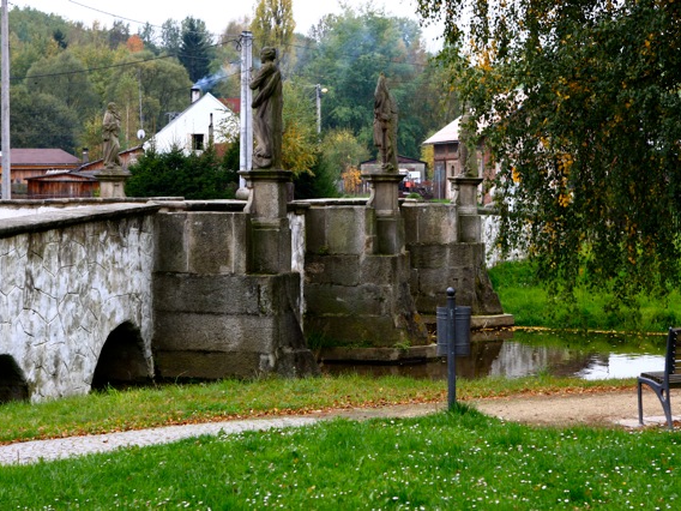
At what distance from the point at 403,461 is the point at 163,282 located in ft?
31.8

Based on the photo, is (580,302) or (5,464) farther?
(580,302)

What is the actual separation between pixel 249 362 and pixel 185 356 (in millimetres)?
1030

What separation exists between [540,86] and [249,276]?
5.43 metres

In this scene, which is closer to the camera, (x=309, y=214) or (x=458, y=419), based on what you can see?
(x=458, y=419)

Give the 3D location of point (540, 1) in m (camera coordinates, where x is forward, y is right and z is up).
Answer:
(14.26, 2.37, 3.01)

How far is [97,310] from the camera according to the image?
15.4m

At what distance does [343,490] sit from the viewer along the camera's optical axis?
769 centimetres

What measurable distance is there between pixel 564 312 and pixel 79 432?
17547 millimetres

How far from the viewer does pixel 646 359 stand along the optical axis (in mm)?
21511

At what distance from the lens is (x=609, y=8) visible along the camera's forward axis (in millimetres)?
13662

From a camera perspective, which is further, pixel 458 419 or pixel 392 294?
pixel 392 294

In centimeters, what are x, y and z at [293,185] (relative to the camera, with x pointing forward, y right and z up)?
(4137, -163, 242)

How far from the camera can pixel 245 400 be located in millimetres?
12764

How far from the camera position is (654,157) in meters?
12.7

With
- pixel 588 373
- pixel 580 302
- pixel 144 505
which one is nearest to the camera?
pixel 144 505

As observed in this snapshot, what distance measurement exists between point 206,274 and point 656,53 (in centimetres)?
760

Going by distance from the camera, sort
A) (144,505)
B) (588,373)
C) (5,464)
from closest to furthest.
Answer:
(144,505)
(5,464)
(588,373)

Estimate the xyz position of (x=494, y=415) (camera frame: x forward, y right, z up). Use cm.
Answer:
(1090, 140, -145)

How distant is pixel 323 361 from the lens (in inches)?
861

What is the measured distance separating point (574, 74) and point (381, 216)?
389 inches

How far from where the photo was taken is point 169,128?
71.0 m

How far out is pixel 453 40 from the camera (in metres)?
15.4
